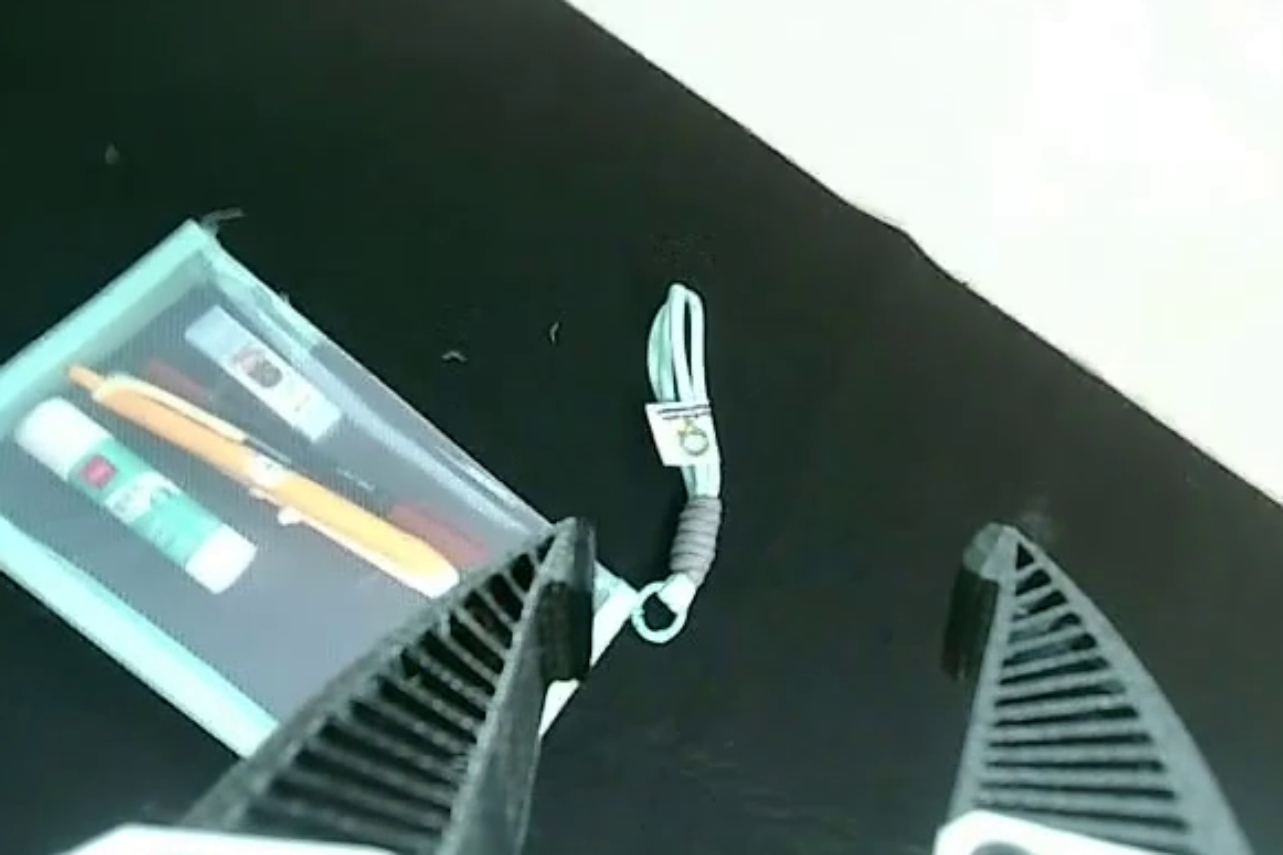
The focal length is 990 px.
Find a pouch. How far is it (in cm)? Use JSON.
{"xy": [184, 480], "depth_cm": 35.6}
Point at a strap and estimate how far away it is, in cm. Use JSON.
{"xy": [687, 414], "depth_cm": 44.1}
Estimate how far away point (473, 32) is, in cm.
47.7
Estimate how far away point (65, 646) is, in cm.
32.3
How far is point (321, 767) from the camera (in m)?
0.090
